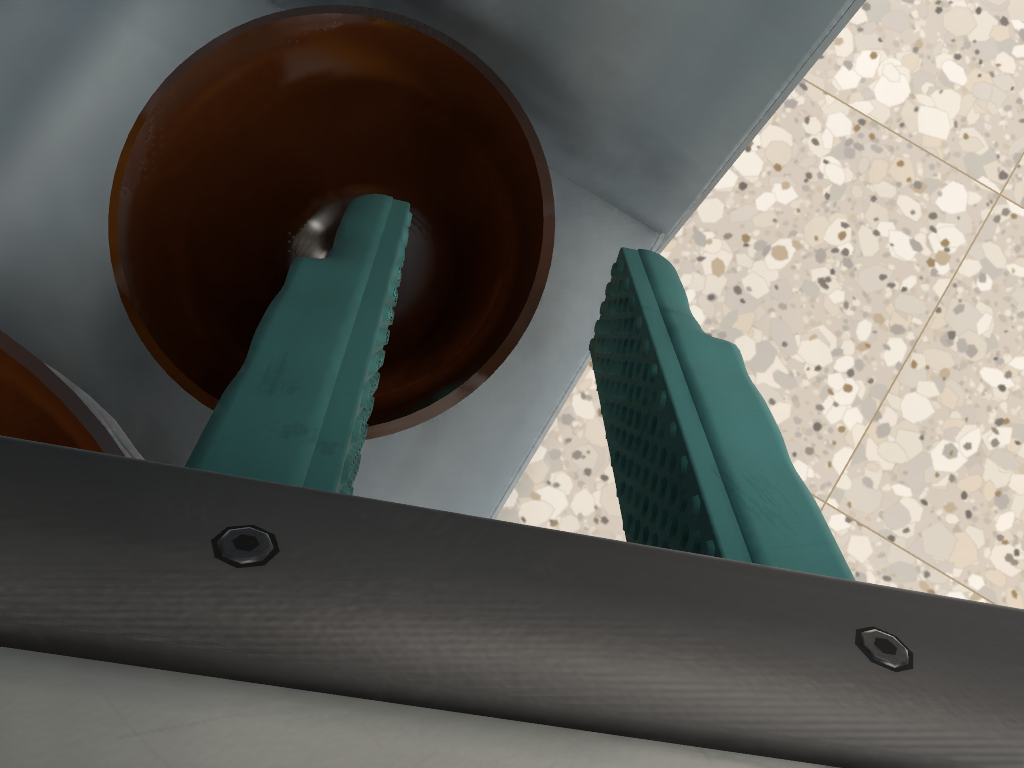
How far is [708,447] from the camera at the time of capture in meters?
0.119

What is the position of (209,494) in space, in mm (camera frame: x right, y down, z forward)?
(-24, 9, 72)

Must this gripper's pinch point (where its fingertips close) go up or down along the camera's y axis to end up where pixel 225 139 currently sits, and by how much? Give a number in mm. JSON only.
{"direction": "up", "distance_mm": 31}

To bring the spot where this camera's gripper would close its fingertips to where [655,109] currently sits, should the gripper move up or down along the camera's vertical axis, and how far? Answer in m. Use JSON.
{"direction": "up", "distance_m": 0.031}

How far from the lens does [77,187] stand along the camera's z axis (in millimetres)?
237

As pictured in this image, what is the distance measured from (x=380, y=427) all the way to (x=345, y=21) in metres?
0.079

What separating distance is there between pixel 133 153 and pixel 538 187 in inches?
3.04

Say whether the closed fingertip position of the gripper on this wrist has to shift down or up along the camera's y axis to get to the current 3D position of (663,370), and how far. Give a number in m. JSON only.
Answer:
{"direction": "down", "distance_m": 0.019}

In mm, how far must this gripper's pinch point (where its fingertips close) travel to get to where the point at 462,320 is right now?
34

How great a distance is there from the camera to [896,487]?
106.1 cm

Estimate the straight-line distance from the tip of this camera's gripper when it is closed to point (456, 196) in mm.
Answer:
43

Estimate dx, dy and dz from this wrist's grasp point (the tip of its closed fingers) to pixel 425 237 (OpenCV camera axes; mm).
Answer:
(-20, -16, 46)

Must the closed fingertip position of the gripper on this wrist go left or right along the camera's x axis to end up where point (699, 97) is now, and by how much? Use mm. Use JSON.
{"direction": "right", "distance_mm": 34}

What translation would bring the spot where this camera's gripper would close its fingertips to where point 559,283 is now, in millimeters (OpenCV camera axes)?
(14, -5, 53)

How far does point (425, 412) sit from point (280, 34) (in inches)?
3.12

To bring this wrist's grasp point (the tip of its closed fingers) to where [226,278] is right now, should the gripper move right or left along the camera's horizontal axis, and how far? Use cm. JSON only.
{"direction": "left", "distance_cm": 6.3}

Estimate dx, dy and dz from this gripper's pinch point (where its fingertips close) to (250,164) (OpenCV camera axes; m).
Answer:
(-0.057, -0.028, 0.022)

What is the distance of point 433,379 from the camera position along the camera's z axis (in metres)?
0.182

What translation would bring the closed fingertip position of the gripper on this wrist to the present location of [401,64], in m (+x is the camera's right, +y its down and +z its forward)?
(-0.021, -0.043, 0.002)

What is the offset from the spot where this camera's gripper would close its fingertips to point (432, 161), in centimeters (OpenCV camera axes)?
(-1.7, -3.1, 3.1)
